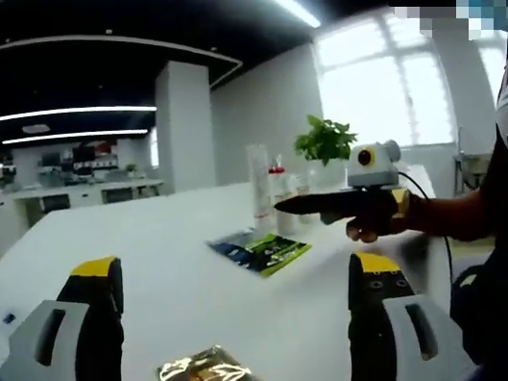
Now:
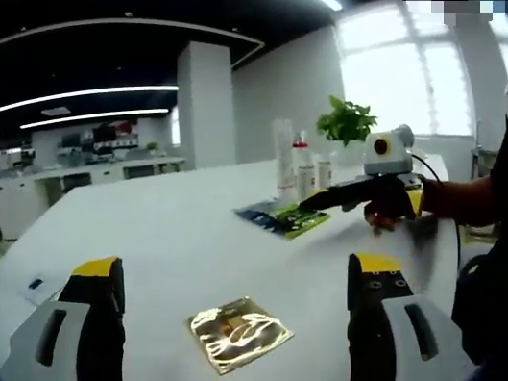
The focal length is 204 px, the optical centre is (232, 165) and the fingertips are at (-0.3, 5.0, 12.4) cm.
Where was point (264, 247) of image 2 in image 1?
[238, 285]
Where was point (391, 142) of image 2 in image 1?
[375, 153]
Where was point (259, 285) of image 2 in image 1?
[231, 329]
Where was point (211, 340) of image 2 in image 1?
out of view
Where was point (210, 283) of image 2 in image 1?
[180, 329]
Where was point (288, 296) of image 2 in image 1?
[263, 343]
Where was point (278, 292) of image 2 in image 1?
[252, 337]
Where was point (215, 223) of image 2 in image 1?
[188, 258]
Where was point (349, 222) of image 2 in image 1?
[331, 251]
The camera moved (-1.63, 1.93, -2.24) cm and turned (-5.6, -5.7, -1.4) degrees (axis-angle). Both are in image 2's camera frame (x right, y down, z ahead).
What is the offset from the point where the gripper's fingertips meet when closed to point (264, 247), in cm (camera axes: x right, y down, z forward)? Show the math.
Same point in image 1: (238, 285)
Lens distortion: too large to triangulate
Depth: about 25.8 cm
Right of the camera: about 4.4 cm
Down from the camera: about 11.1 cm
From the fingertips = (right, down, depth) - fingertips = (4.4, 11.1, 25.8) - (-0.3, 5.0, 12.4) = (4.7, 6.1, 13.4) cm
If I closed now, would that point be between the fingertips? no
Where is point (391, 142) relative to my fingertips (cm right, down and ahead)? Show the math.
Same point in image 1: (375, 153)
Lens distortion: too large to triangulate
Depth: about 22.1 cm
Right of the camera: about 22.4 cm
Down from the camera: about -3.2 cm
From the fingertips = (right, down, depth) - fingertips = (22.4, -3.2, 22.1) - (-0.3, 5.0, 12.4) = (22.7, -8.2, 9.7) cm
If I closed now, would that point be between the fingertips? no
